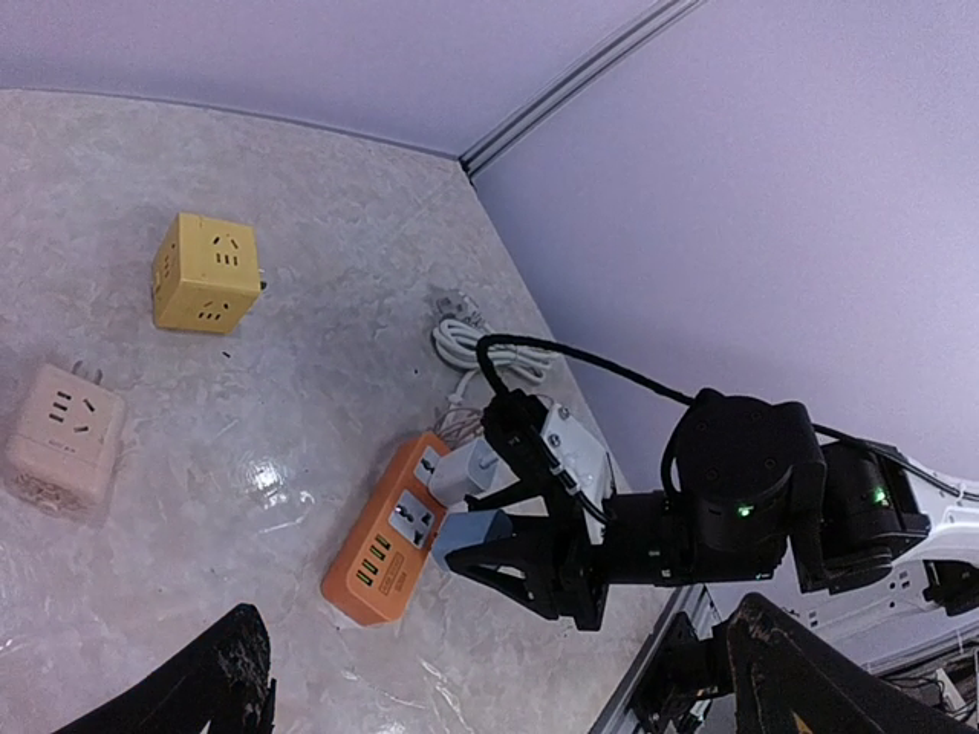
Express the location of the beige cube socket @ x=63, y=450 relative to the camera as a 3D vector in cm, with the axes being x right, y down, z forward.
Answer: (-20.1, 3.9, 19.6)
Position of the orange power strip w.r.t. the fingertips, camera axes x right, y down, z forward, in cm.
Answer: (-7.7, 8.4, 23.9)
